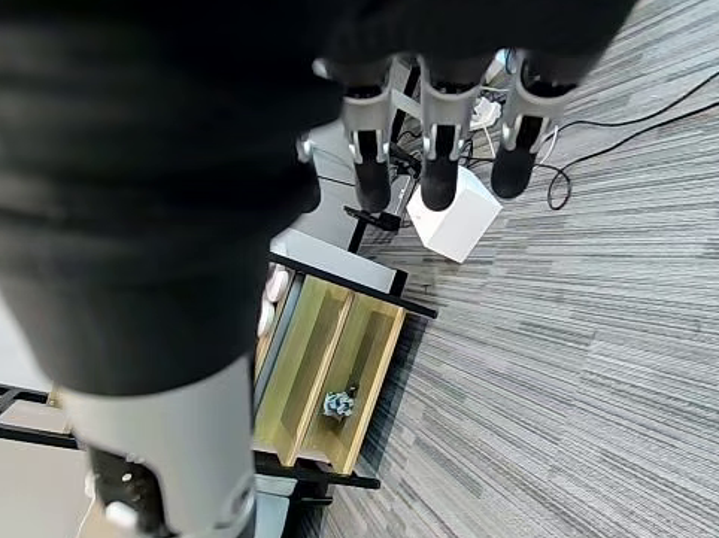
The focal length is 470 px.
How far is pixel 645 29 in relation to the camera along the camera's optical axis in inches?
42.51

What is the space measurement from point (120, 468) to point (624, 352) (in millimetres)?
909

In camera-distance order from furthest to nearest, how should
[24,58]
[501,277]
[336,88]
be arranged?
[501,277]
[336,88]
[24,58]

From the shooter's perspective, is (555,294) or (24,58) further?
(555,294)

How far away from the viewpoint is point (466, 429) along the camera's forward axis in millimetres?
1109

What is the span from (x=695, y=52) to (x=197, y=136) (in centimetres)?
117.4

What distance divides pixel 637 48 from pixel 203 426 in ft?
4.272

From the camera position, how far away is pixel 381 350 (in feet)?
4.697

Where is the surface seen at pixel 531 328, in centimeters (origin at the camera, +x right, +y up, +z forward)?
(38.2, -13.3, 104.2)

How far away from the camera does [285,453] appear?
4.319ft

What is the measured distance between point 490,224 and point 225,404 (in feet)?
4.382

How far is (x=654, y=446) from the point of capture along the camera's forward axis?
71.6cm

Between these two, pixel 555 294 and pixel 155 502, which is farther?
pixel 555 294

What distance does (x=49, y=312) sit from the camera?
5.5cm

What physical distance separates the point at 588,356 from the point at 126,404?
0.953 meters

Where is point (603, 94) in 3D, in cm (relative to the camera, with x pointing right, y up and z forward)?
(56.5, 40.2, 112.5)

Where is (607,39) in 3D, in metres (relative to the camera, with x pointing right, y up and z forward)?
(0.044, 0.041, 0.087)

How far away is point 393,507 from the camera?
1260 millimetres

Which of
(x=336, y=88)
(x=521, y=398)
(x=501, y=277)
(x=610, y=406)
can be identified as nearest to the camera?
(x=336, y=88)

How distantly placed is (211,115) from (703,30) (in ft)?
3.931

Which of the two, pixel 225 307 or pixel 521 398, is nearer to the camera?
pixel 225 307

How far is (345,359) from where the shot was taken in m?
1.557

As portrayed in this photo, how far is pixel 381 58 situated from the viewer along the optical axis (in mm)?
94
